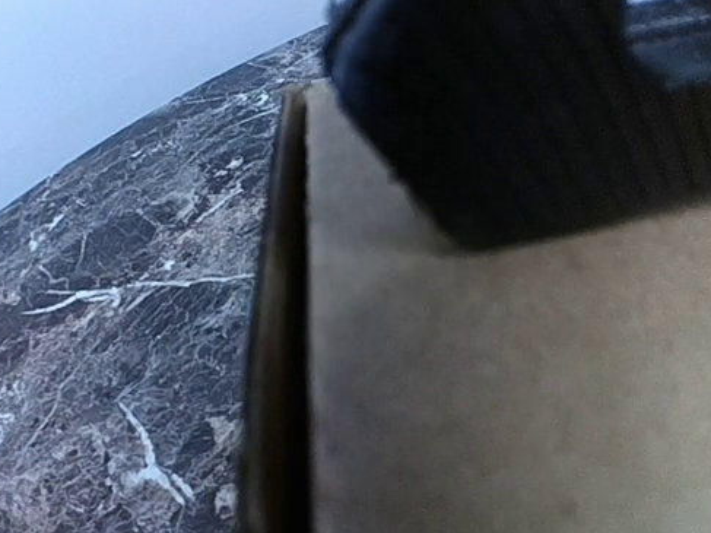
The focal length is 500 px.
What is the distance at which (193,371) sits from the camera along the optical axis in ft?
0.809

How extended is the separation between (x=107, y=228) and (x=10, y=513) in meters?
0.214

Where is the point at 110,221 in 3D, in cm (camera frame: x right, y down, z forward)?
(-18.5, -3.4, 34.7)

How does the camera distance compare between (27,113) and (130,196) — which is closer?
(130,196)

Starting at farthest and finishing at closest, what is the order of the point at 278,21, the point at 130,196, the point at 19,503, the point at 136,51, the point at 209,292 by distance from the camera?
the point at 278,21
the point at 136,51
the point at 130,196
the point at 209,292
the point at 19,503

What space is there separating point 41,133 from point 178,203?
0.212m

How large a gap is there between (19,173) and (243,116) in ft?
0.777

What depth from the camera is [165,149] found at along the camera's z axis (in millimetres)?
409

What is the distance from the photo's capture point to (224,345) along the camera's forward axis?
10.10 inches

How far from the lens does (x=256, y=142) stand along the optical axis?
0.393m

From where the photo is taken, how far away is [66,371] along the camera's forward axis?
25.4 cm

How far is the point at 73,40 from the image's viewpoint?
400 millimetres

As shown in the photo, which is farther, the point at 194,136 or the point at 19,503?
the point at 194,136

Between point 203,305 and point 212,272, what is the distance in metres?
0.026

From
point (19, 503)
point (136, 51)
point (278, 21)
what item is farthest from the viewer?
point (278, 21)

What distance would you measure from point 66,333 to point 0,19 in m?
0.308

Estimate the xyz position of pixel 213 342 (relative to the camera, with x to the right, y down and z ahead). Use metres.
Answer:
(-0.075, 0.041, 0.258)

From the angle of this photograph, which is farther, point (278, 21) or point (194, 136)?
point (278, 21)

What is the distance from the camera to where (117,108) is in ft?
1.534

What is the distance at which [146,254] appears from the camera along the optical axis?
315 mm

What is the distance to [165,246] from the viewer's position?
31.8cm

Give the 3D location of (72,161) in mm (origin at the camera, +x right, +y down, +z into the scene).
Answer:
(-275, -101, 425)
